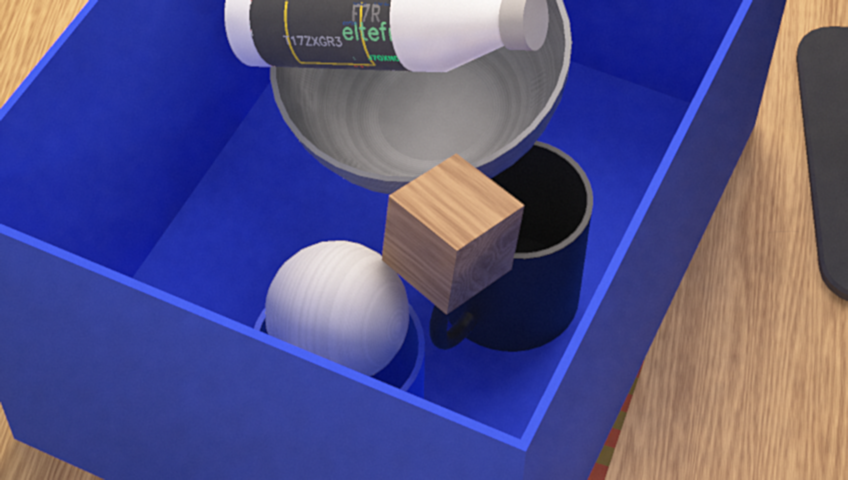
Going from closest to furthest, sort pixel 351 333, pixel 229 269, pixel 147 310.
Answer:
pixel 147 310 < pixel 351 333 < pixel 229 269

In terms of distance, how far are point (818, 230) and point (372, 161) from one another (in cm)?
28.4

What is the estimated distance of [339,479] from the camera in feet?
2.68

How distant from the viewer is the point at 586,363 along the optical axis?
78.8 centimetres

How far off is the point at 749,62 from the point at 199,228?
34.4cm

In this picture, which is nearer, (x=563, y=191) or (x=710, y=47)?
(x=563, y=191)

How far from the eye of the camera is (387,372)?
961 mm

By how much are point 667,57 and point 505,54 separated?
0.513ft

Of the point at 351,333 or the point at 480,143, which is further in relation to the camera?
the point at 480,143

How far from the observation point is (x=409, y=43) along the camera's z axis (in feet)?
2.78

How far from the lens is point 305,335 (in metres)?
0.84

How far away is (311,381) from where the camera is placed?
755mm

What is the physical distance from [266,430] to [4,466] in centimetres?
21.8

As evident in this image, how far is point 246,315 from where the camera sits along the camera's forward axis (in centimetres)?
101.5

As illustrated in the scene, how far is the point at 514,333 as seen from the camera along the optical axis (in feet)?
3.23

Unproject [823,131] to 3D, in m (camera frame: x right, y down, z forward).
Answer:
(0.253, -0.069, 1.091)

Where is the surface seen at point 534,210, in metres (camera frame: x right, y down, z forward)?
(0.065, -0.017, 1.020)

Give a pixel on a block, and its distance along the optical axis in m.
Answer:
(451, 232), 0.813 m
